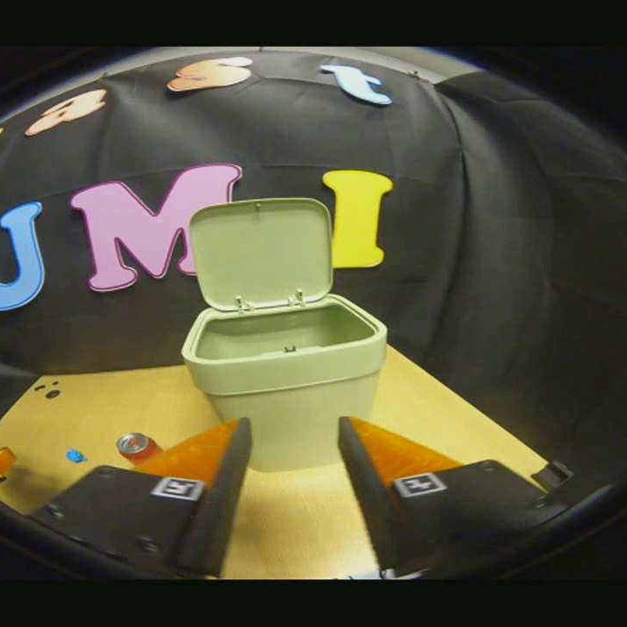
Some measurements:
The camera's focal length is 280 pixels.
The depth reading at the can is 31.2 centimetres.
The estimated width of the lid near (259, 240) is 21.2 centimetres.
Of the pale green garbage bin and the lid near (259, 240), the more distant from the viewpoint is the lid.
